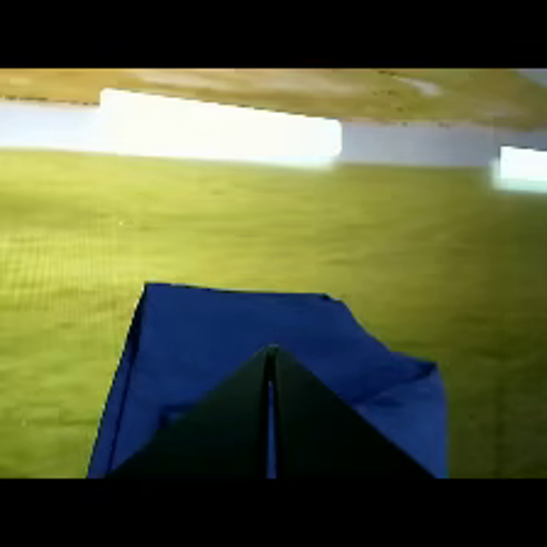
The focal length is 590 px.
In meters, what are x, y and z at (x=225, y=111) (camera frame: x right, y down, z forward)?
(-0.021, -0.123, 0.418)

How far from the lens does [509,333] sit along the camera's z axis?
0.51m

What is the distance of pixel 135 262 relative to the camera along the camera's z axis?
0.39 m

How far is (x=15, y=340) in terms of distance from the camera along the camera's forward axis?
36.2 cm

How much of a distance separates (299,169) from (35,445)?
265mm

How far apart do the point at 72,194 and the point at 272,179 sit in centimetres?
14.3

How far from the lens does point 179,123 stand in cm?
40.6

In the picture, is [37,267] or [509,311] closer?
[37,267]

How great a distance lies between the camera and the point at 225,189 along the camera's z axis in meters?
0.42

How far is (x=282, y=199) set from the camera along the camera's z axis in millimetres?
435

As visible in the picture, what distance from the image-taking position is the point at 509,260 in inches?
20.35

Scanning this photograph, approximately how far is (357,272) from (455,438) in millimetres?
166

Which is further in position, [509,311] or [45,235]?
[509,311]

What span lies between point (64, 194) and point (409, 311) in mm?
277

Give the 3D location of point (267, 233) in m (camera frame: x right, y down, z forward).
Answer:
(0.009, -0.036, 0.429)

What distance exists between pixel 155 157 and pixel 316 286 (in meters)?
0.15

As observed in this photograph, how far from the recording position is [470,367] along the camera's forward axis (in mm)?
496

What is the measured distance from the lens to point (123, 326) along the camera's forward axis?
38.7cm

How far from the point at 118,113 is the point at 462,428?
368 millimetres

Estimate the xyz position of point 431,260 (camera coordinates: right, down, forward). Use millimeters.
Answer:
(145, -19, 485)
